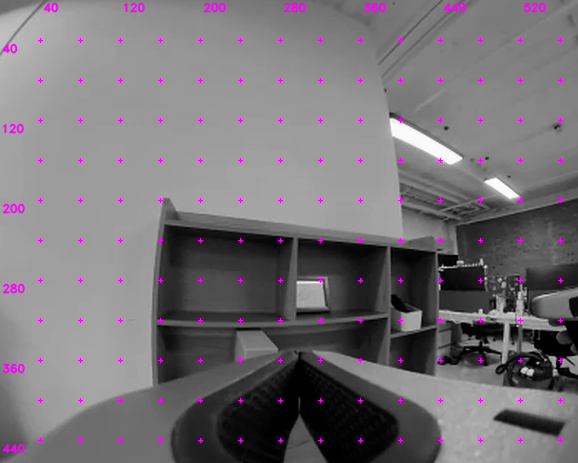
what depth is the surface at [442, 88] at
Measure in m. 1.582
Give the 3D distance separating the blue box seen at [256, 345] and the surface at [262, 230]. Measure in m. 0.253
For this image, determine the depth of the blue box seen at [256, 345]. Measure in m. 0.360
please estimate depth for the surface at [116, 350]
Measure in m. 0.445
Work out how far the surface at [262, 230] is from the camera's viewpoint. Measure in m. 0.511
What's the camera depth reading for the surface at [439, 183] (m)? 3.421
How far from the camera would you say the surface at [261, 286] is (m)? 0.607
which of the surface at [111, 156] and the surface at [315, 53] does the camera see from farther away surface at [315, 53]
